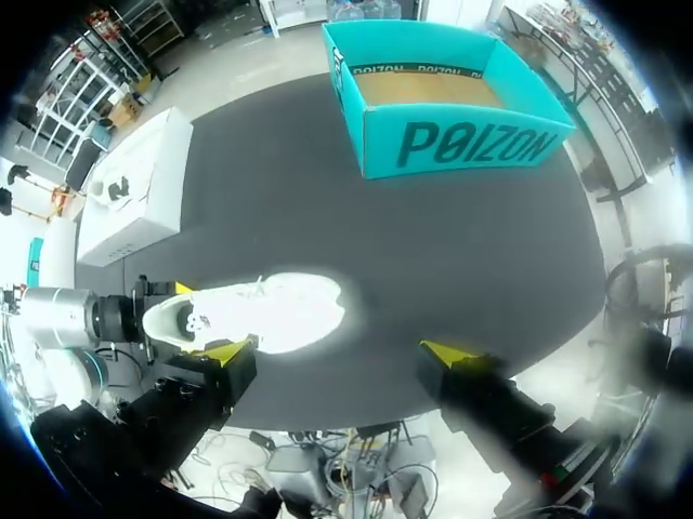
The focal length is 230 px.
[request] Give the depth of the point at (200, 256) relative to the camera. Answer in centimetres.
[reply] Estimated at 35.6 centimetres.
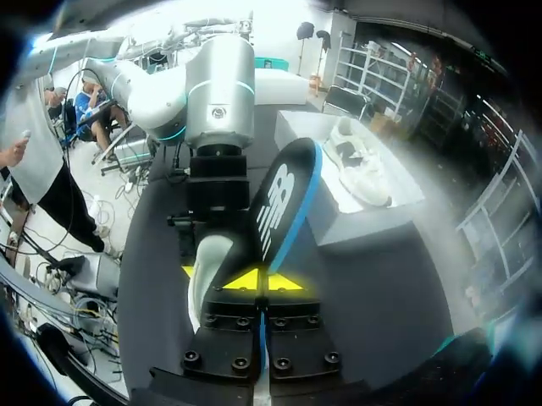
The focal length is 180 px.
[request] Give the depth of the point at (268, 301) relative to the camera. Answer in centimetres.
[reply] Estimated at 7.7 centimetres.
